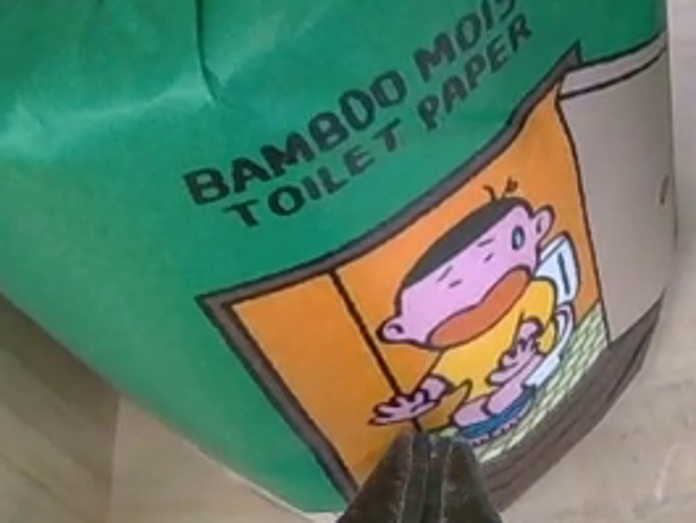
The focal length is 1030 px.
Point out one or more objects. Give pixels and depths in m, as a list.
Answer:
- green wrapped roll (235,90): 0.095 m

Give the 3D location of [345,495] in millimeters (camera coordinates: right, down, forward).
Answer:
(0, 34, 151)

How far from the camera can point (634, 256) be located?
15.2 cm

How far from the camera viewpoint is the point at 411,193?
11.2 centimetres

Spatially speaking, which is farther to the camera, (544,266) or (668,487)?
(668,487)

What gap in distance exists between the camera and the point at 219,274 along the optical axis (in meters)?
0.110

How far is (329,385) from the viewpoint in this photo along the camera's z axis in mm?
127

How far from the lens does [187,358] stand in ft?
0.401

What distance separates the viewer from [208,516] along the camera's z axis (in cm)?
19.4

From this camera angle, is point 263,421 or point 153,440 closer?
point 263,421

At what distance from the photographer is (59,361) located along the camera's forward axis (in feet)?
0.660

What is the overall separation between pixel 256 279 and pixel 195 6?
1.18 inches

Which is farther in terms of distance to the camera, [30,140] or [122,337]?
[122,337]

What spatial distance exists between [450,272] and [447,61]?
0.028 metres

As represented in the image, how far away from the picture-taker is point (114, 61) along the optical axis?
0.095m

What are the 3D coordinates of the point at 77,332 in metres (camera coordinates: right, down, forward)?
(-0.031, 0.008, 0.123)

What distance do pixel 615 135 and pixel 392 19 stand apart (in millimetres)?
46
